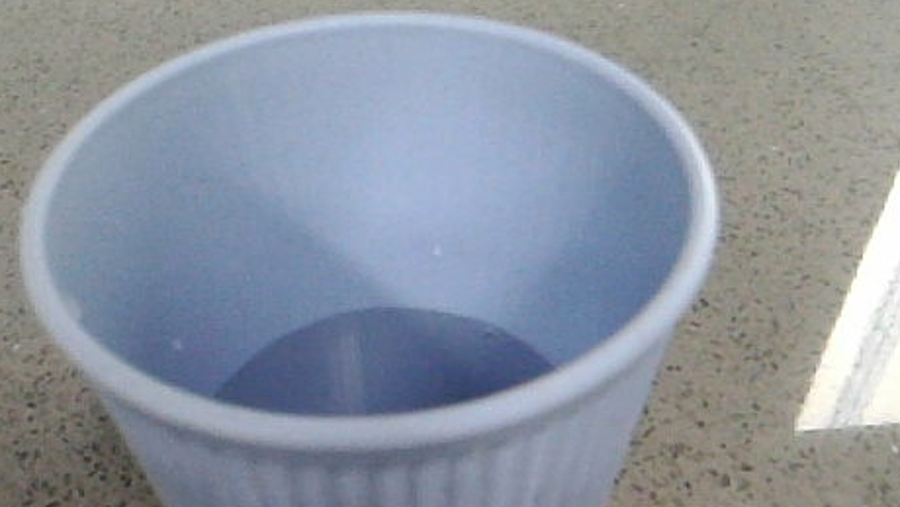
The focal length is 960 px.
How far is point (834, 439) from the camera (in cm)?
22.4
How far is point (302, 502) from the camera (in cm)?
10.1
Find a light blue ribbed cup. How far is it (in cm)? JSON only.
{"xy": [306, 171], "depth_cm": 15.6}
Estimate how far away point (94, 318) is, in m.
0.116
